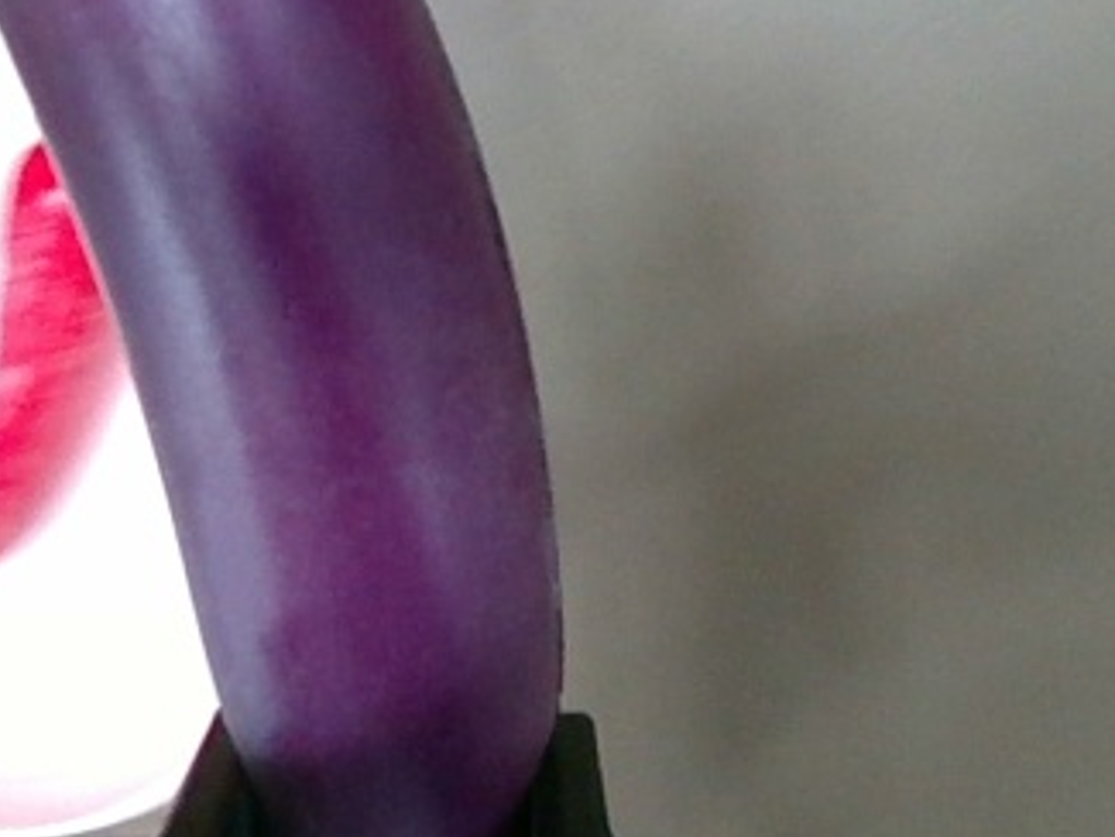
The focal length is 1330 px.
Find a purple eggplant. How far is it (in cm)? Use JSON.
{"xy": [224, 46], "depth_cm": 10.2}
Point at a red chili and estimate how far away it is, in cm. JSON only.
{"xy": [56, 344], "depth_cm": 27.8}
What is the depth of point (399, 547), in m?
0.118
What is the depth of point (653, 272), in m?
0.287
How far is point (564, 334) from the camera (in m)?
0.293
